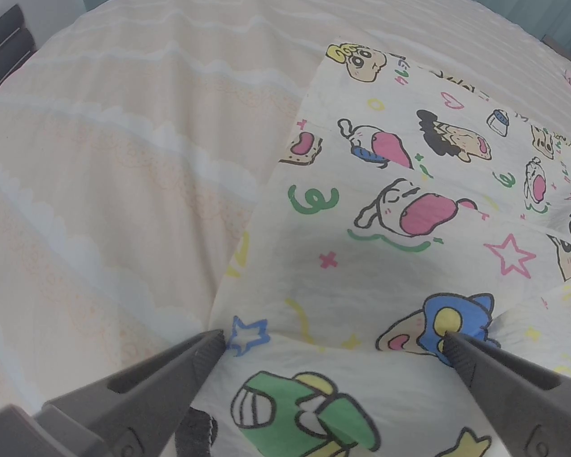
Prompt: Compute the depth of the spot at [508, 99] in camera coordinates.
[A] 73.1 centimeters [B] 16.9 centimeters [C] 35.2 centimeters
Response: [B] 16.9 centimeters

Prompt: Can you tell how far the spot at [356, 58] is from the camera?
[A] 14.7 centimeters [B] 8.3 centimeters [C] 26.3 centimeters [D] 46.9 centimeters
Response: [A] 14.7 centimeters

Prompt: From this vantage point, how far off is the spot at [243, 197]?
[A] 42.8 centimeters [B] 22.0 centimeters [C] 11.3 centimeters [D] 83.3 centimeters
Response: [C] 11.3 centimeters

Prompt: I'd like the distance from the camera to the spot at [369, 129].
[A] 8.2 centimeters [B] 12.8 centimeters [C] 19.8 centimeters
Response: [B] 12.8 centimeters

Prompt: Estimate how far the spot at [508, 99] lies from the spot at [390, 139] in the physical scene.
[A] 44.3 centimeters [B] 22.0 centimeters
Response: [B] 22.0 centimeters

